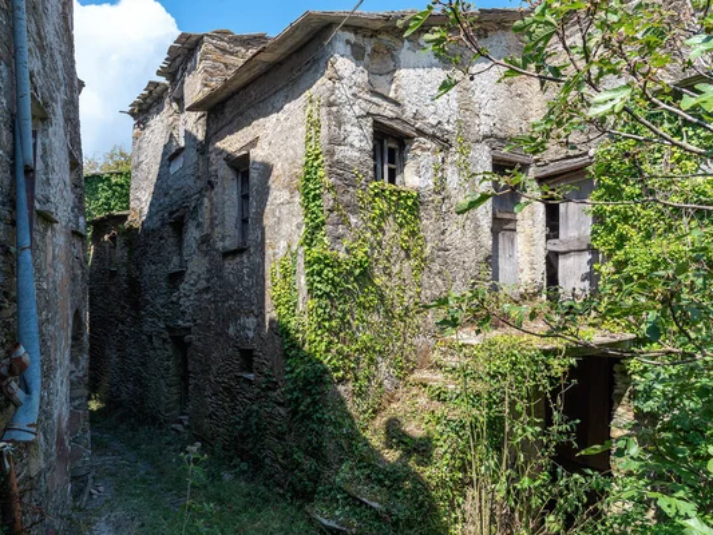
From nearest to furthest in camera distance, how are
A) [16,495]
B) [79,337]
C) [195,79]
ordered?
[16,495] → [79,337] → [195,79]

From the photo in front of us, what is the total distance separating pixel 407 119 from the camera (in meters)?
6.99

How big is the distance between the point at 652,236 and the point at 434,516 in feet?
13.7

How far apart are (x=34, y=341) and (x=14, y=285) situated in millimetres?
419

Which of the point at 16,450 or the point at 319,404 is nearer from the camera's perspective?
the point at 16,450

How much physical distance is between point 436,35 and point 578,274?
6078mm

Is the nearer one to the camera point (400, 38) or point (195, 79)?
point (400, 38)

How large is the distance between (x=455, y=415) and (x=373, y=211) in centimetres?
266

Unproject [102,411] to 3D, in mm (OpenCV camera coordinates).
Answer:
(-6012, 3397, 11842)

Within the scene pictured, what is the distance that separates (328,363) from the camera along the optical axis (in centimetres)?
606

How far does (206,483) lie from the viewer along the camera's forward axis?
270 inches

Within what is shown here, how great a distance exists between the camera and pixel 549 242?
8012mm

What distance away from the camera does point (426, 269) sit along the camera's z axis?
704 cm

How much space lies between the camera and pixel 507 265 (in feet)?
26.9

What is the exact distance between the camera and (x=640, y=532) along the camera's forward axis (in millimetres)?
3092

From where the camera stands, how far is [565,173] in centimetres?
792

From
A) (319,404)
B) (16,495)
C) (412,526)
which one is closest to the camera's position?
(16,495)

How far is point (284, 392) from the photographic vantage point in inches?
258

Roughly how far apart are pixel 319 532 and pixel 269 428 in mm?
1882

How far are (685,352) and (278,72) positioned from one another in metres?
6.36

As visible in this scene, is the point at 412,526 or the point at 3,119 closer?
the point at 3,119

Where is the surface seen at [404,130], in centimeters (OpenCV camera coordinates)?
(66, -188, 693)

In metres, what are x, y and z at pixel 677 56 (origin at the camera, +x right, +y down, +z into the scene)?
(1.64, -1.08, 2.62)
